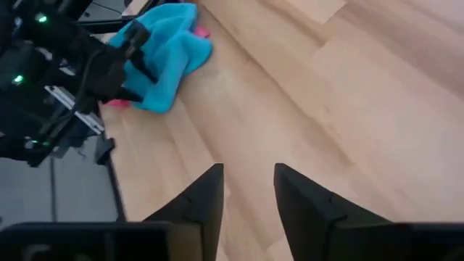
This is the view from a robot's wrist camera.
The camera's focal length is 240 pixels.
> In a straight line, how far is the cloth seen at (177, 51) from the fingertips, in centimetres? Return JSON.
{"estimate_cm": 33.9}
